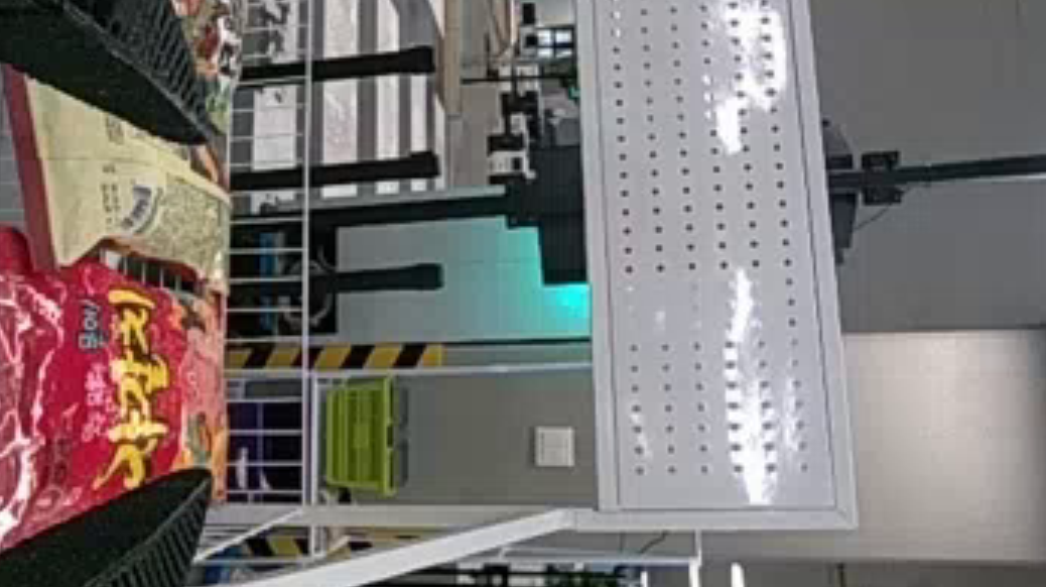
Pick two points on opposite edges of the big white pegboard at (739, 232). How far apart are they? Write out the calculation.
True size ≈ 19.2 cm
Endpoints: (591, 239), (827, 229)
Size in the image = sqrt((827 - 591)^2 + (239 - 229)^2) = 236 px
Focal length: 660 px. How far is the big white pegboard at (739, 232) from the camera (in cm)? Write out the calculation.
Depth = focal length * true size / size in the image = 660 * 19.2 / 236 = 53.7 cm
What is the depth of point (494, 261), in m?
2.279
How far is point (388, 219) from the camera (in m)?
1.575
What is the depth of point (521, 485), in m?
2.119
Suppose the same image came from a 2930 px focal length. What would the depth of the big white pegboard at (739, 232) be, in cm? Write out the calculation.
Depth = focal length * true size / size in the image = 2930 * 19.2 / 236 = 238.4 cm
